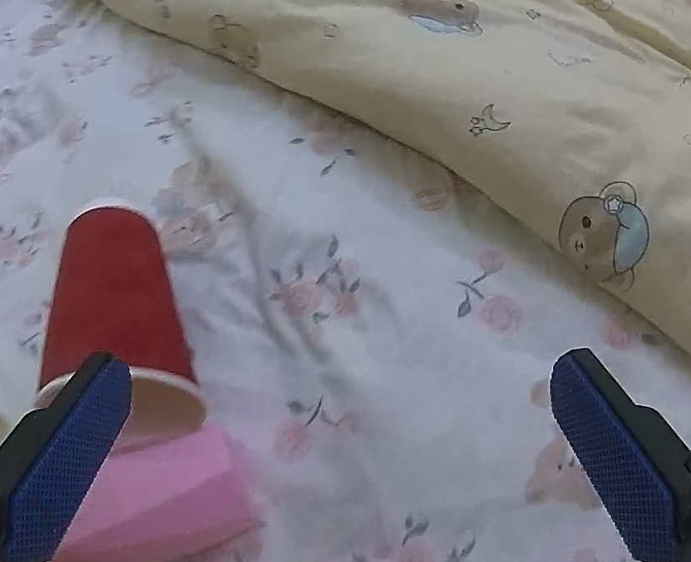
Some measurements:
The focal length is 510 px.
Question: closest to cam between the point at x=1, y=95 and the cream duvet at x=611, y=6?
Answer: cream duvet at x=611, y=6

Question: Estimate how far from the lens the point at x=426, y=550 is. (Unit: mm)
Answer: 215

Question: Is the point at x=19, y=397 nearer to the point the photo was taken from than the point at x=188, y=130? (Y/N)
Answer: Y

Question: Depth reading at the point at x=598, y=250, in mm?
Answer: 236

Question: How far do you reckon the point at x=426, y=550 is from the cream duvet at x=611, y=6, in mm?
Answer: 367

Question: What's the depth to the point at x=505, y=53, in mm?
Answer: 268

Question: Determine whether the point at x=530, y=263 is located at a distance greater than 550 mm from the camera. (Y/N)
Answer: N

